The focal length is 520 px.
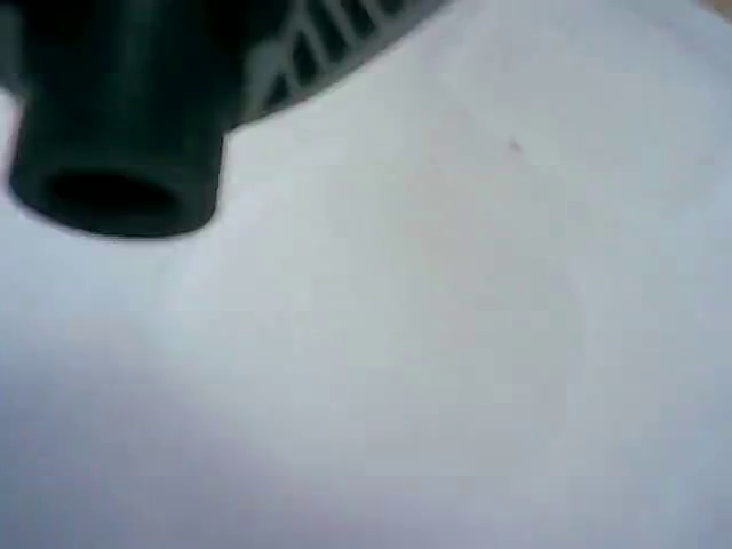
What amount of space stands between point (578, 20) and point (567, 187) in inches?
1.87

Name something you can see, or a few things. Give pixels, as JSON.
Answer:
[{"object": "black sleeve", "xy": [114, 126]}]

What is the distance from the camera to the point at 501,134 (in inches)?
6.09

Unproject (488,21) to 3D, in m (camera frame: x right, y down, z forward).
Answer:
(0.035, -0.066, 0.139)

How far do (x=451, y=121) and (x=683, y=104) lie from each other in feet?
0.213

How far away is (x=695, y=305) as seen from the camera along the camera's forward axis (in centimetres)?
18.1

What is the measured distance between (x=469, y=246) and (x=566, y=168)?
0.125ft

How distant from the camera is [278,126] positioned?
0.158 meters

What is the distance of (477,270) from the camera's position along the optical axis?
0.589 ft

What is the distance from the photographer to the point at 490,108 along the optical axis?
0.151 m

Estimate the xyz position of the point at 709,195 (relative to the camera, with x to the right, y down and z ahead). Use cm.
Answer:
(10.8, -2.2, 16.0)

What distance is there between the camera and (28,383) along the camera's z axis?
0.731 ft

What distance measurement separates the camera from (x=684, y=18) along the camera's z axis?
136 mm

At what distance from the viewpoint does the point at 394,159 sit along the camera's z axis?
16.1cm

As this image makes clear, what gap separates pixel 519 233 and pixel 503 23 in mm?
64
